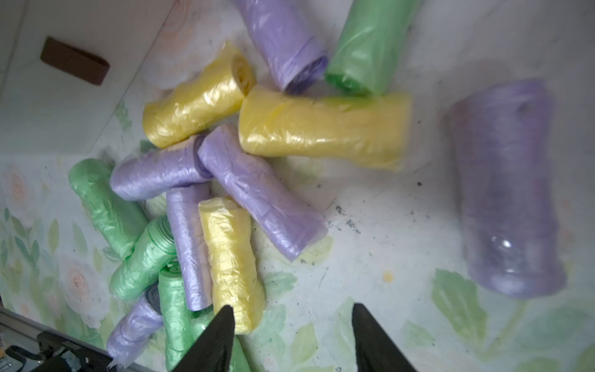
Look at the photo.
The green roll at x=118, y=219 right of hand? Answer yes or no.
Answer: No
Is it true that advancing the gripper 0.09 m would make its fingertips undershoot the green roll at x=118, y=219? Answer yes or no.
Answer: Yes
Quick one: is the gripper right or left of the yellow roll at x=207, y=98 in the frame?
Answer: right
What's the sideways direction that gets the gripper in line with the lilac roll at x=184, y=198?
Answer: left
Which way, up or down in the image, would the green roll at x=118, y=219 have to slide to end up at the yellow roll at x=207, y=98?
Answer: up
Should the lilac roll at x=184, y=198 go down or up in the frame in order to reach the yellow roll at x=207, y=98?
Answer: up
